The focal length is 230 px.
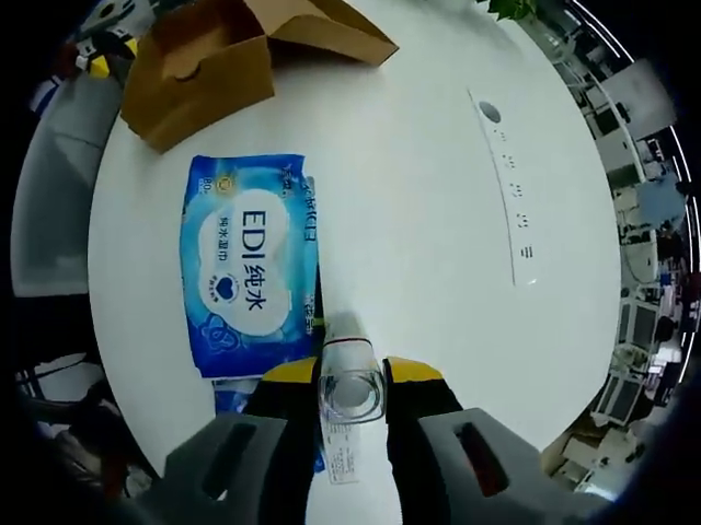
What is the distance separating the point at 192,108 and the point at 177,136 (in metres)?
0.041

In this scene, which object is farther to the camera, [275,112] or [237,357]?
[275,112]

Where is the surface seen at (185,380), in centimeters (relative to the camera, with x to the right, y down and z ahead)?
(-17.9, 13.1, 17.6)

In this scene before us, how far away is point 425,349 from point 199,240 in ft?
0.750

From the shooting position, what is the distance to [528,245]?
0.241 metres

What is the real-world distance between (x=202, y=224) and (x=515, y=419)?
48.3 cm

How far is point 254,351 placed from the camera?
0.510 feet

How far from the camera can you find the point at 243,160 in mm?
158

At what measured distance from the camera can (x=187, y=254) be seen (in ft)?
0.503

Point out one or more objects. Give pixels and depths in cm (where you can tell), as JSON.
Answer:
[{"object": "wipes pack", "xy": [251, 263], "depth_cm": 15.9}, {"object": "table", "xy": [439, 219], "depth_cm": 22.2}, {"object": "power strip", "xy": [507, 187], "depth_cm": 24.1}, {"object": "small clear bottle", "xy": [351, 384]}, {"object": "shoe box", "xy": [219, 60]}]

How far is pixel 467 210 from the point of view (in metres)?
0.228

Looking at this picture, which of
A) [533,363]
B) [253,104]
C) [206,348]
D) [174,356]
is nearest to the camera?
[206,348]

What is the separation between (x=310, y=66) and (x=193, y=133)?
0.544 ft

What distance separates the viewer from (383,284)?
210 millimetres

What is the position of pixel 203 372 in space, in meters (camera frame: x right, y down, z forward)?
(-0.123, 0.094, 0.145)

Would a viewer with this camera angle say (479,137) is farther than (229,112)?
Yes

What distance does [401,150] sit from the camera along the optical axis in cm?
22.1

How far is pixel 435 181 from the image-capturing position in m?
0.224
